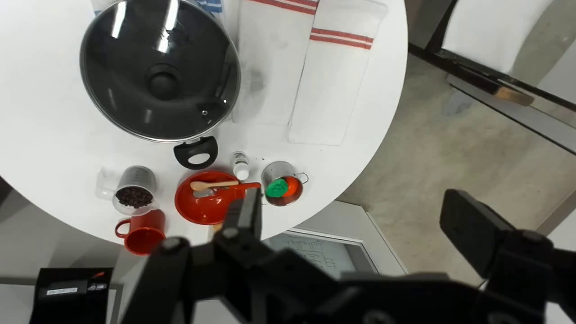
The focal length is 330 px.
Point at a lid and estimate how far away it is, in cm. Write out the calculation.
Location: (131, 72)
Opposite edges: (80, 71), (239, 71)
Size in pixels = 239 - 80 = 159 px
Actual size ≈ 24.0 cm
Distance = focal length × actual size / size in pixels = 330 × 24.0 / 159 = 49.8 cm
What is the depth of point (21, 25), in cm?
54.3
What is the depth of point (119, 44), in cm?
50.6
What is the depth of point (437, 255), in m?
2.283
